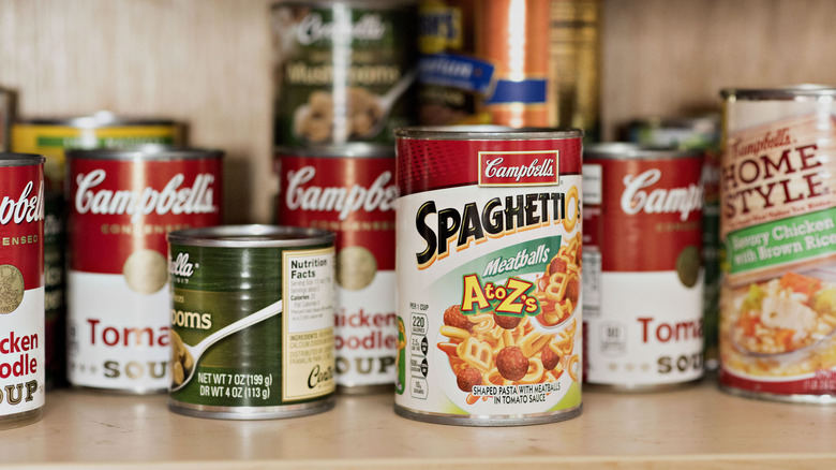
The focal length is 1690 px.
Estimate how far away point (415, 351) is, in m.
0.670
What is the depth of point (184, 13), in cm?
83.8
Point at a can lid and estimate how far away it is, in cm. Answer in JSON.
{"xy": [484, 132], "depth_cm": 64.9}
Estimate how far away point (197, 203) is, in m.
0.715
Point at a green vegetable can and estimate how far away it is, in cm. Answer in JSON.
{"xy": [252, 322], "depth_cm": 66.9}
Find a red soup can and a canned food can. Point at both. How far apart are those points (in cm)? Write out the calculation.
Red soup can: pixel (359, 247), depth ≈ 71.8 cm
Canned food can: pixel (489, 275), depth ≈ 65.4 cm
Gap in the image plane ≈ 5.4 cm
Depth gap = 71.8 − 65.4 = 6.4 cm
Total distance = √(gap in the image plane² + depth gap²) = √(5.4² + 6.4²) = 8.4 cm
